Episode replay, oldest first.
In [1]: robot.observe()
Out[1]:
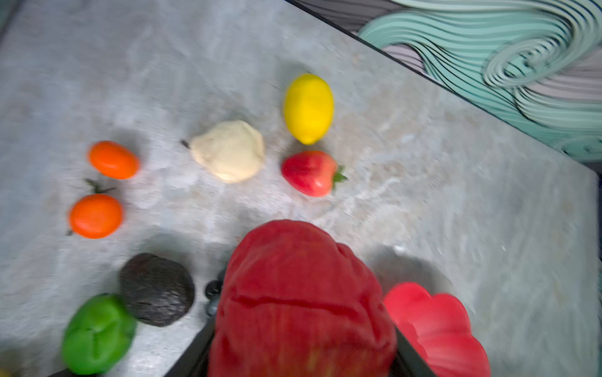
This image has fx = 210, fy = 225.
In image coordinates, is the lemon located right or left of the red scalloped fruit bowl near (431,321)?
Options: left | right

left

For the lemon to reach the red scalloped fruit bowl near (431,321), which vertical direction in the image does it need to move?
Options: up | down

down

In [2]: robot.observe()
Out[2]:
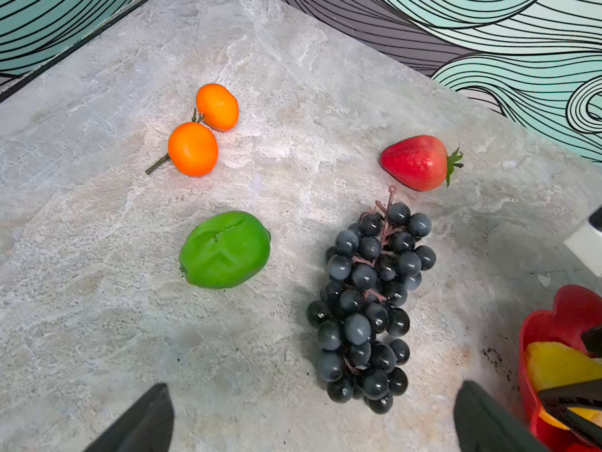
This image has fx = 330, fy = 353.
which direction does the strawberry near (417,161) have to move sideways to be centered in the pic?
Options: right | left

left

